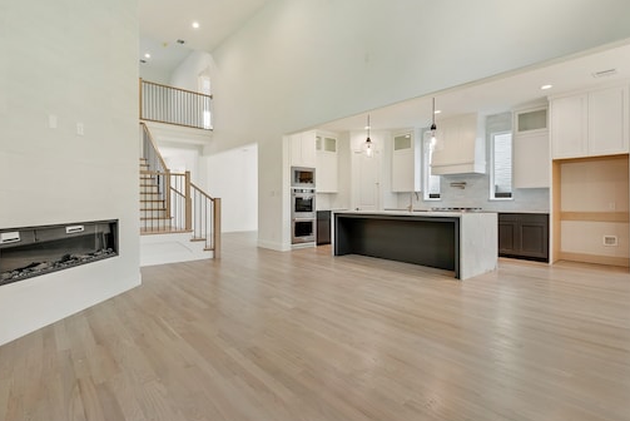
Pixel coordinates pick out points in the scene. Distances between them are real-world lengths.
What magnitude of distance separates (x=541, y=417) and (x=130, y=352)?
2428 mm

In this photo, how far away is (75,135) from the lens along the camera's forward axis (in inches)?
116

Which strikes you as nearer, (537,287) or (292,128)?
(537,287)

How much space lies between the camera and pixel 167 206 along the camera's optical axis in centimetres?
619

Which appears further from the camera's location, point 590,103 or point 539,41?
point 590,103

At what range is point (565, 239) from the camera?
633 centimetres

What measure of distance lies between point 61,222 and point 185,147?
6875 mm

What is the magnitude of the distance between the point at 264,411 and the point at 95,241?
3.02m

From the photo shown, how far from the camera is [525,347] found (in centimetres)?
249

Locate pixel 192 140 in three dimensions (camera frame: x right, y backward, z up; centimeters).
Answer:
(-355, -873, 199)

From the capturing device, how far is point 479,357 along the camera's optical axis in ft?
7.50

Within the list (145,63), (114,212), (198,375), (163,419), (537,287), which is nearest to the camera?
(163,419)

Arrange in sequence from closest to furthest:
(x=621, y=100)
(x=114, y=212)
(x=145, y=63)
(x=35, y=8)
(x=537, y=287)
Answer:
1. (x=35, y=8)
2. (x=114, y=212)
3. (x=537, y=287)
4. (x=621, y=100)
5. (x=145, y=63)

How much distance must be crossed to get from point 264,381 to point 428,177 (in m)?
7.16

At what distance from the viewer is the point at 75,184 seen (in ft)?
9.68

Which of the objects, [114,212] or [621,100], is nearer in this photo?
[114,212]

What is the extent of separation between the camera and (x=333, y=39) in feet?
18.6

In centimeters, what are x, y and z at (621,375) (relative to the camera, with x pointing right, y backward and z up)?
(182, -213, -99)

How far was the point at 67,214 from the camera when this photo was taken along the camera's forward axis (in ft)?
9.34

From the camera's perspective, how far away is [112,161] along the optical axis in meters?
3.44

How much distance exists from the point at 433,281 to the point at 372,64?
130 inches

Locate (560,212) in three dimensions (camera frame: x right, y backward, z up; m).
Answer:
(4.45, -6.35, -0.02)

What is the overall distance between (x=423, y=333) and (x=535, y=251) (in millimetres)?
4696
